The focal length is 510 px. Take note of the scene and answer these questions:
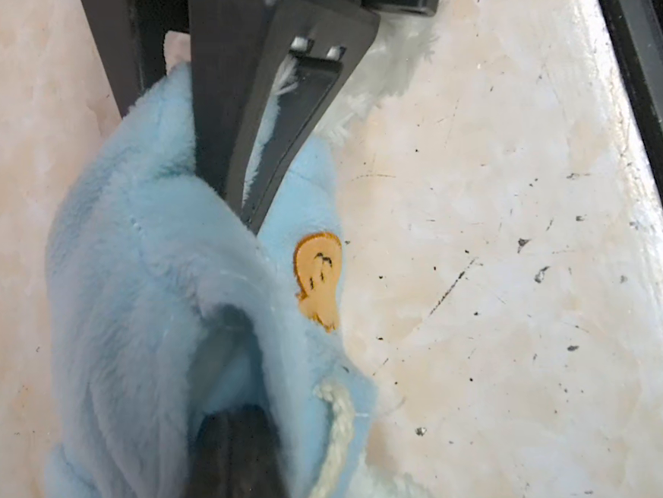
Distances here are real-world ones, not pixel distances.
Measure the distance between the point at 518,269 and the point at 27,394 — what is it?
0.30m

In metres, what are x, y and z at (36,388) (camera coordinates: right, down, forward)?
(-0.196, 0.087, 0.327)

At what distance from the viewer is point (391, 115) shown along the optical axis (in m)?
0.27

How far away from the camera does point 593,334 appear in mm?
261

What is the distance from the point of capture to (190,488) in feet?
0.25

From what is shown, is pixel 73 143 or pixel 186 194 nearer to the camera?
pixel 186 194

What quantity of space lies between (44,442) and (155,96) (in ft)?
1.00

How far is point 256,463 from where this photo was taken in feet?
0.27

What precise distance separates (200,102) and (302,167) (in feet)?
0.17

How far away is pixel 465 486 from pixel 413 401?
0.04 metres

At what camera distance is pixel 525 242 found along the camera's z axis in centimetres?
26.4

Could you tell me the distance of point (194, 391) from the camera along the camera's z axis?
8.7 centimetres

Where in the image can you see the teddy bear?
(403,65)

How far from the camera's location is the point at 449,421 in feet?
0.90

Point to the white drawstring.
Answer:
(331, 452)

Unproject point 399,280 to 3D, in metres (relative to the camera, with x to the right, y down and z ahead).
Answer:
(0.032, 0.012, 0.276)

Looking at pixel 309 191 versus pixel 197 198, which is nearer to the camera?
pixel 197 198

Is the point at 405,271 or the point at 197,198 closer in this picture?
the point at 197,198

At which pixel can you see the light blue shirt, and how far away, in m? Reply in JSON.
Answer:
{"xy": [146, 286], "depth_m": 0.094}

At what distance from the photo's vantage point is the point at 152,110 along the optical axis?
10.7 cm
